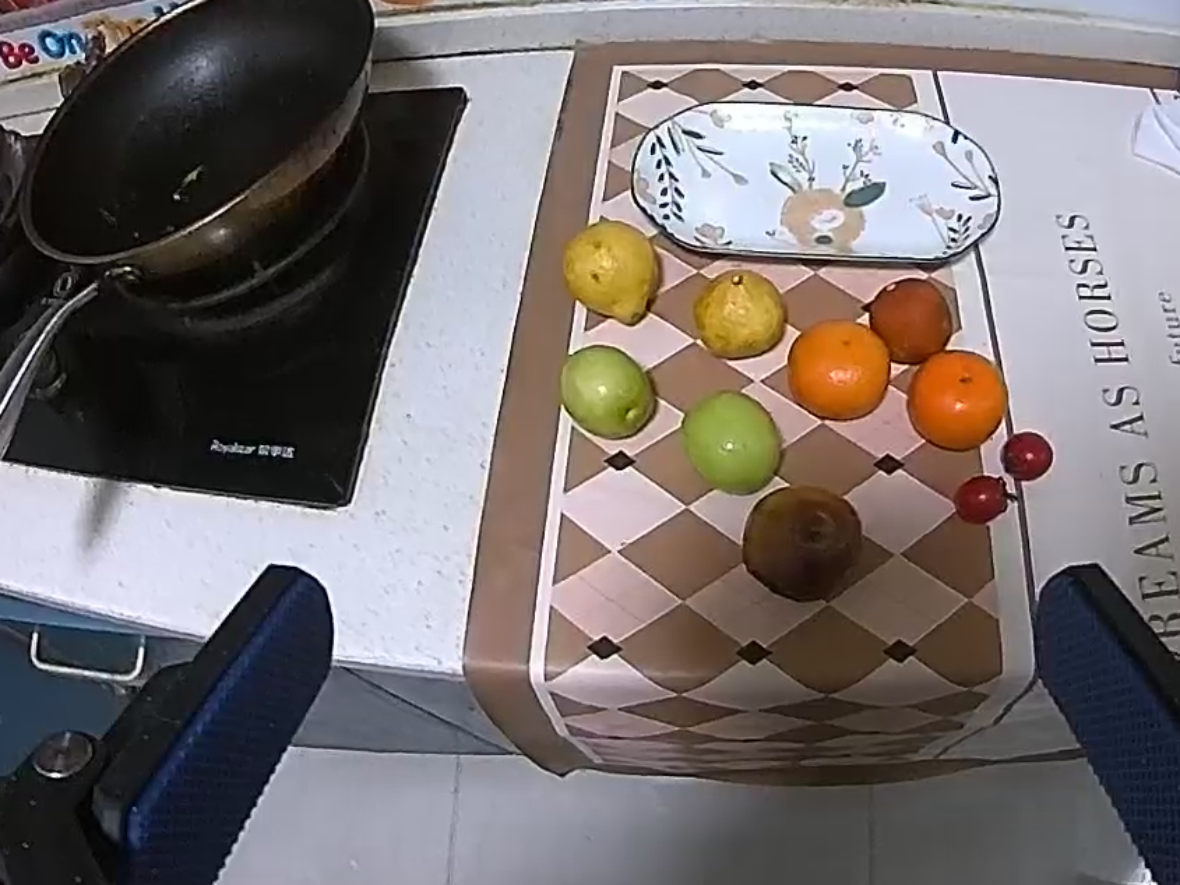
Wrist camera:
What's the overall length of the oval plate seen at (786, 182) (cm)? Answer in JSON. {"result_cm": 27.8}
Set the gripper width for the brown fruit seen at (802, 533): how wide is it (cm)? Answer in JSON. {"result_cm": 6.4}
Tell me the distance from the viewpoint to the green apple seen at (732, 440). (in cm) Answer in JSON. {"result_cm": 48.5}
which one is more distant the brown fruit seen at (802, 533) or the frying pan seen at (204, 130)
Answer in JSON. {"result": "frying pan"}
